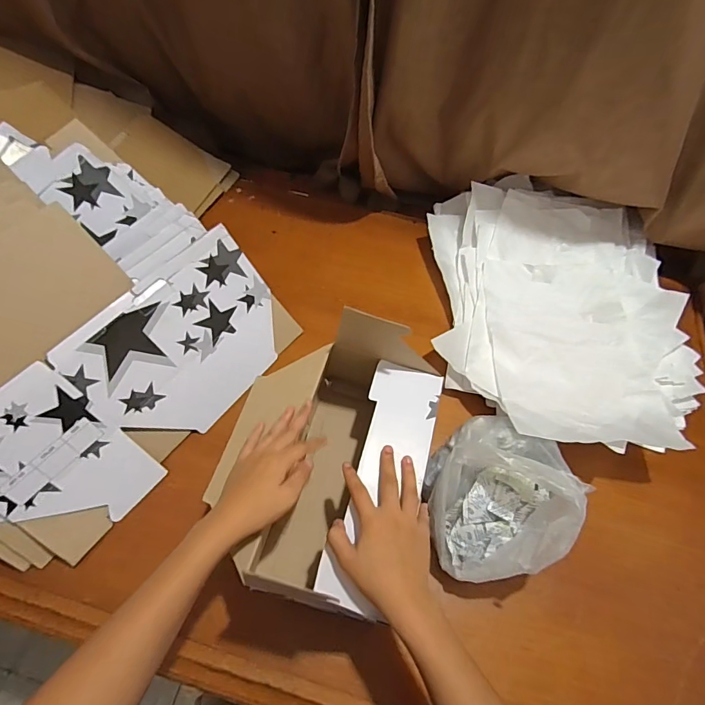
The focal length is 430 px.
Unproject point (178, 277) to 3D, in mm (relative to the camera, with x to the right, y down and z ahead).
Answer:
(-231, -99, 571)

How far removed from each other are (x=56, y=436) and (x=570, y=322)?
28.62 inches

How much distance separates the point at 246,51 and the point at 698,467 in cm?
95.5

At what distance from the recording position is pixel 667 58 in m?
0.493

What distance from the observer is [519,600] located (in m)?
0.509

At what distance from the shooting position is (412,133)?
2.362 ft

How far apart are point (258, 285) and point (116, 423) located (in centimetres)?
26.5

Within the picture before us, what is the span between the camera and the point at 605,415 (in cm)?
56.9

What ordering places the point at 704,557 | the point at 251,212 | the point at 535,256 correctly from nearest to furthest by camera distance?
1. the point at 704,557
2. the point at 535,256
3. the point at 251,212

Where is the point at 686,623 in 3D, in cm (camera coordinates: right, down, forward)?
(38.7, 31.4, 49.9)

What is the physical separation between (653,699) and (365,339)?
50.3 cm

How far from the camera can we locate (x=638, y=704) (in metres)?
0.469

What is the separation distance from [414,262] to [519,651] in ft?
1.873

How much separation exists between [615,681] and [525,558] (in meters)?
0.191

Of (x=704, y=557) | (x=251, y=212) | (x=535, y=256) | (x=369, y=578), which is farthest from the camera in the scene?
(x=251, y=212)

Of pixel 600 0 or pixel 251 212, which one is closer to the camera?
pixel 600 0

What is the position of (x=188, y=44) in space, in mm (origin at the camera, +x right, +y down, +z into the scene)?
(-280, -527, 737)

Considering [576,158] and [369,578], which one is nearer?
[369,578]

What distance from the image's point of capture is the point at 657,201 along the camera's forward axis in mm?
677

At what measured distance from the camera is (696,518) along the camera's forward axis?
1.859ft

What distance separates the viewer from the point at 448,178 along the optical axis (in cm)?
79.8

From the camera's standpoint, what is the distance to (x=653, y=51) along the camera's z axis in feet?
1.605
